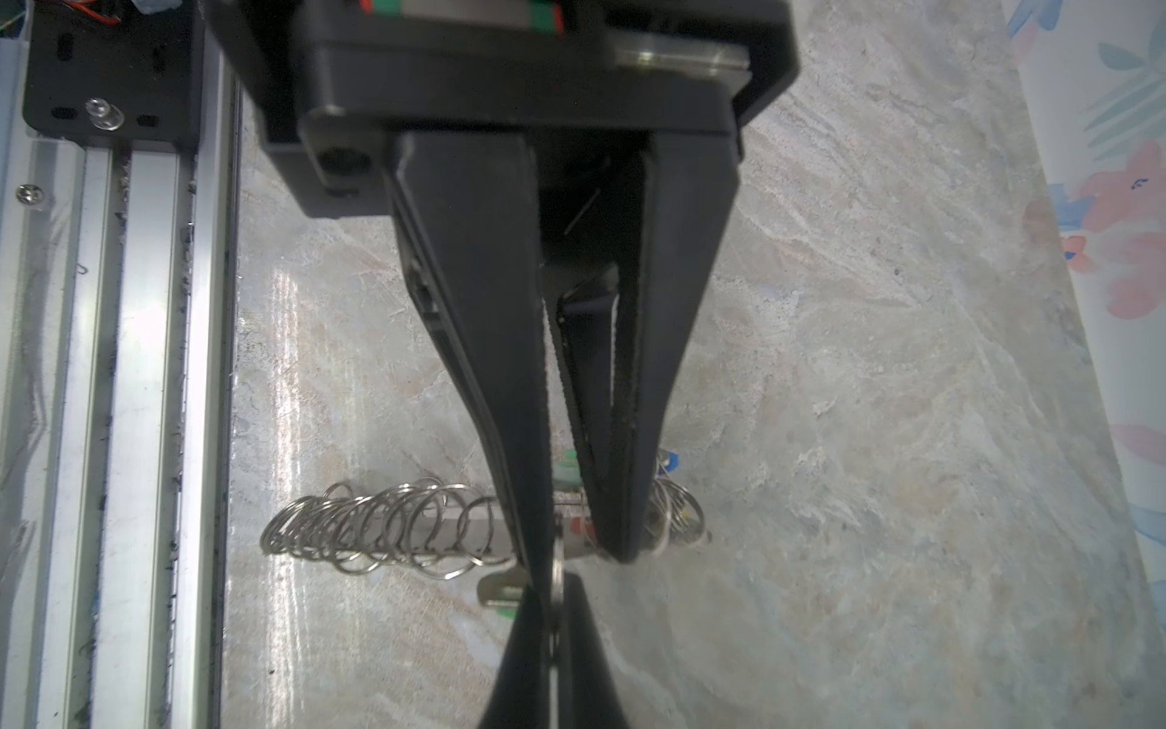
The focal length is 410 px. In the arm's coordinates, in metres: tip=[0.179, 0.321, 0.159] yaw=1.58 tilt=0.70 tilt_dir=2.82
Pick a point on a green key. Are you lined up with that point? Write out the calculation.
Green key: at (501, 596)
Spot straight below the gripper: (479, 507)
Offset right in the image ≈ -0.008 m, ignoring height (the point only appears right of the landing spot because of the viewpoint)
Offset up in the image ≈ -0.004 m
Image right, in the arm's axes = (cos(yaw), sin(yaw)) = (cos(1.58), sin(1.58)) = (-0.009, 1.000)
Image up, in the arm's axes = (-sin(yaw), cos(yaw)) = (-1.000, -0.009)
Move = offset right · image right + offset up · image up = -0.008 · (-0.009, 1.000) + (-0.004) · (-1.000, -0.009) = (0.004, -0.008) m
New position = tip + move = (0.179, 0.321) + (0.004, -0.008) = (0.183, 0.313) m
Distance to move = √(0.004² + (-0.008)²) = 0.009 m
Lined up (within 0.02 m)? 0.009 < 0.02, so yes
